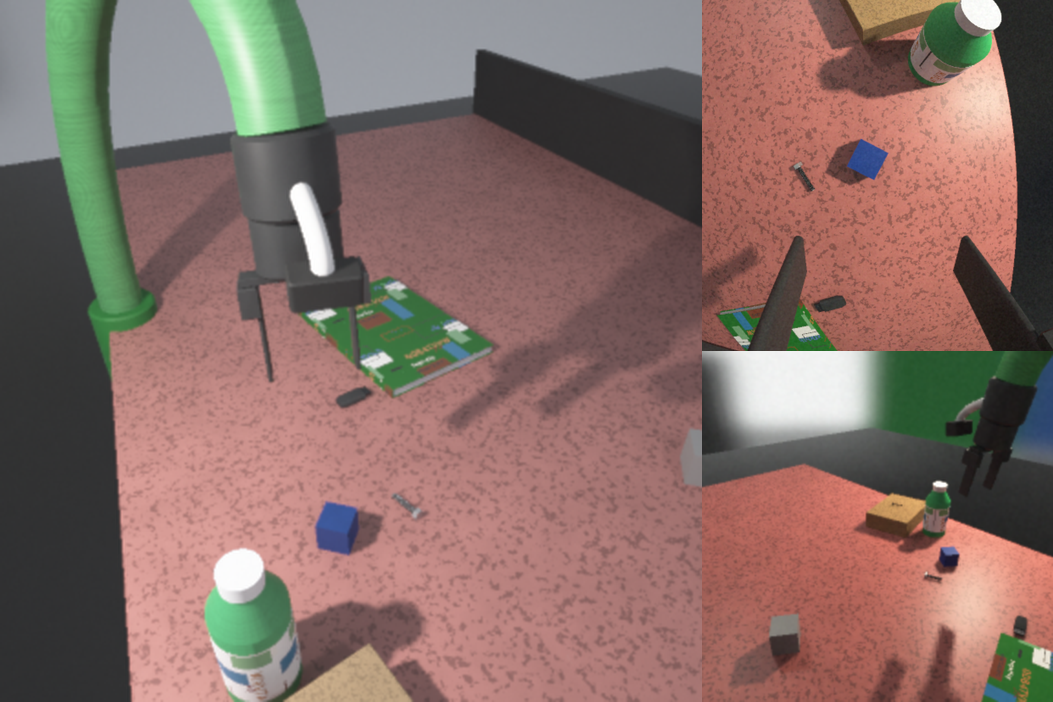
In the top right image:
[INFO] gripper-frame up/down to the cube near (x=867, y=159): Up by 7 millimetres
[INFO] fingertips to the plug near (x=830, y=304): 225 millimetres
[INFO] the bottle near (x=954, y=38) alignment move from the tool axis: Right by 57 millimetres / up by 109 millimetres
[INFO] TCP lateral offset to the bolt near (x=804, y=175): Left by 68 millimetres
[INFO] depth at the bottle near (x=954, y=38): 142 millimetres
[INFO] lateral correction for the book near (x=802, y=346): Left by 96 millimetres
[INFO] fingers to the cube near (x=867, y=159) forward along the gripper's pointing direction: 140 millimetres
